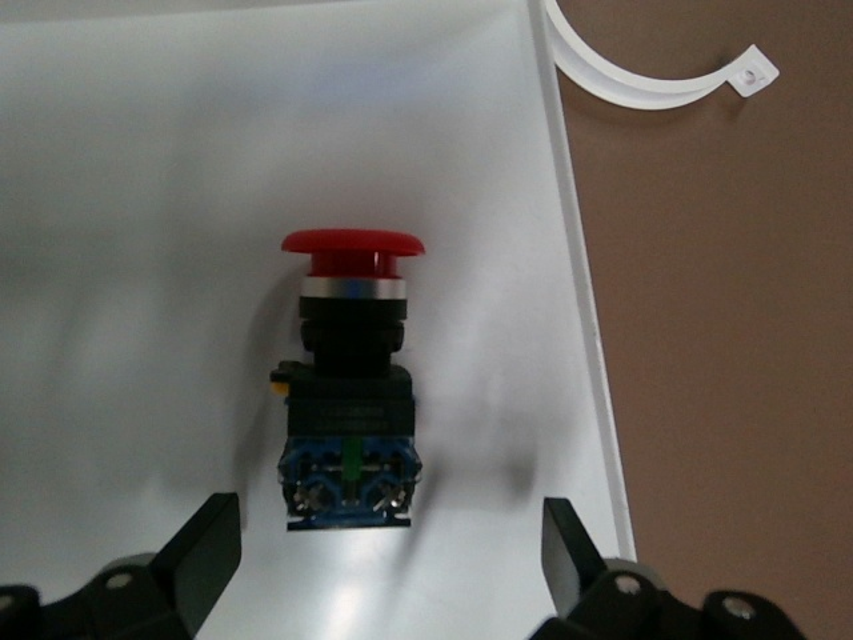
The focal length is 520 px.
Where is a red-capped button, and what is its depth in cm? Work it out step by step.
Position in the image: (341, 252)
Opposite edges: (353, 230), (353, 276)
Span in the image = 276 − 230 = 46 px
Real span ≈ 1.2 cm
Distance from the camera = focal length × real span ÷ span in the image = 520 × 1.2 ÷ 46 = 13.6 cm
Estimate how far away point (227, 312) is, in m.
0.156
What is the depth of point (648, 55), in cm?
31.9
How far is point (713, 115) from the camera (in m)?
0.325
